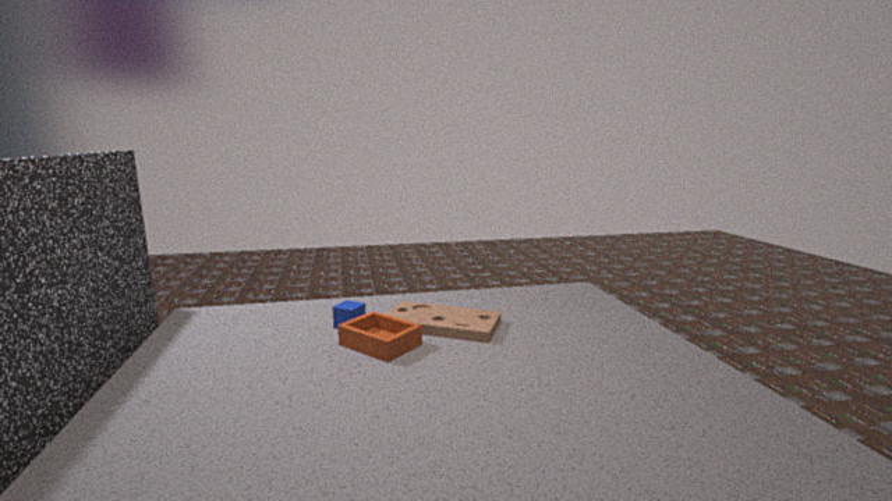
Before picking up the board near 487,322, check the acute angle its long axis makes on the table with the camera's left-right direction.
18°

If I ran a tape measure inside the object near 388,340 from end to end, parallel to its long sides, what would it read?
8.7 centimetres

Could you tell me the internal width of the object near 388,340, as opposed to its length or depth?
6.1 centimetres

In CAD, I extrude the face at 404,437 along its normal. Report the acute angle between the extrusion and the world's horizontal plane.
90°

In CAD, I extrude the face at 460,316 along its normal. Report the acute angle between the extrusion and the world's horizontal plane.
90°

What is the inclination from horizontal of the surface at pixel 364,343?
89°

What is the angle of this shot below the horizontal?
13°

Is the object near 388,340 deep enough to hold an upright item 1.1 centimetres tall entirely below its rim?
yes

